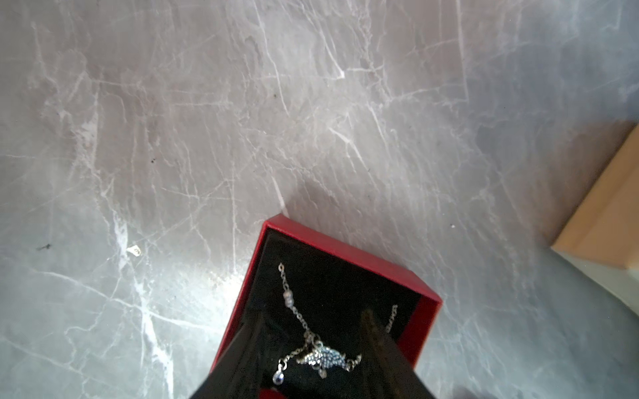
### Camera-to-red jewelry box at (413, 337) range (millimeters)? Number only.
102

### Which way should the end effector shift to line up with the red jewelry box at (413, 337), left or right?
right

